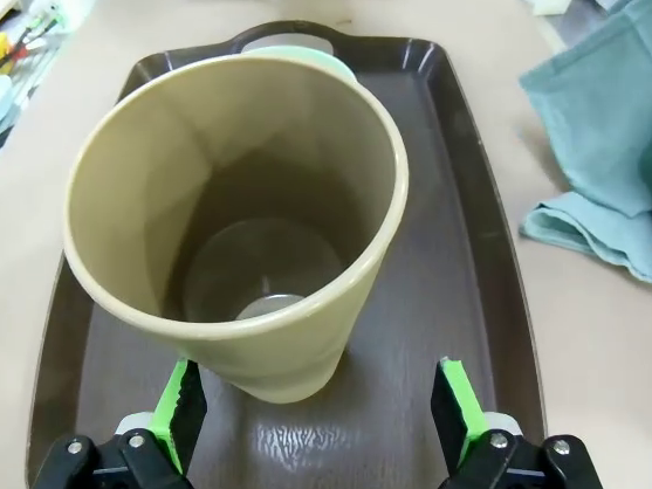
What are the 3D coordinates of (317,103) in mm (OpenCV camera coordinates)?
(-2, -40, 116)

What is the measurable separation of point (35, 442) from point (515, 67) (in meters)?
0.494

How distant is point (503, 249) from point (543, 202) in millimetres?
55

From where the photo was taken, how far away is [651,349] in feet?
0.746

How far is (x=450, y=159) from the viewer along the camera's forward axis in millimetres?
299

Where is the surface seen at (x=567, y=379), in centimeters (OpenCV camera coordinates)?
(14.9, 8.2, 22.3)

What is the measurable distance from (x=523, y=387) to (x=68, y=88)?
48.9 centimetres

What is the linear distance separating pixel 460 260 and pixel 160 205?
193 millimetres

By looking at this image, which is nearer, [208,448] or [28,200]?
[208,448]

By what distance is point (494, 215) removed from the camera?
25.7cm

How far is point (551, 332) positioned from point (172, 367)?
232 mm

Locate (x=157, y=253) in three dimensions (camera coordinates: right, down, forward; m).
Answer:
(-0.054, 0.003, 0.129)

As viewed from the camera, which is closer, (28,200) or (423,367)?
(423,367)

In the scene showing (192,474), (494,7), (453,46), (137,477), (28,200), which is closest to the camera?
(137,477)

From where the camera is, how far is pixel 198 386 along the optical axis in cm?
12.7

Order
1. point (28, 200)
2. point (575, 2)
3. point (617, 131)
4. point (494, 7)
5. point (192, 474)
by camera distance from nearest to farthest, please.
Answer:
point (192, 474)
point (617, 131)
point (28, 200)
point (494, 7)
point (575, 2)

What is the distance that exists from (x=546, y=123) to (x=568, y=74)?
0.041m

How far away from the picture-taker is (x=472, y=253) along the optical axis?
0.861ft

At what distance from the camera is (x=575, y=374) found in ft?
0.735

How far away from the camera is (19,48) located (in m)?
0.627

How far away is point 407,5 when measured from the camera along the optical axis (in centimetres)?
42.5

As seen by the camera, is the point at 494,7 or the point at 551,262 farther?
the point at 494,7

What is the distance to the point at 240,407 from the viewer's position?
8.58 inches
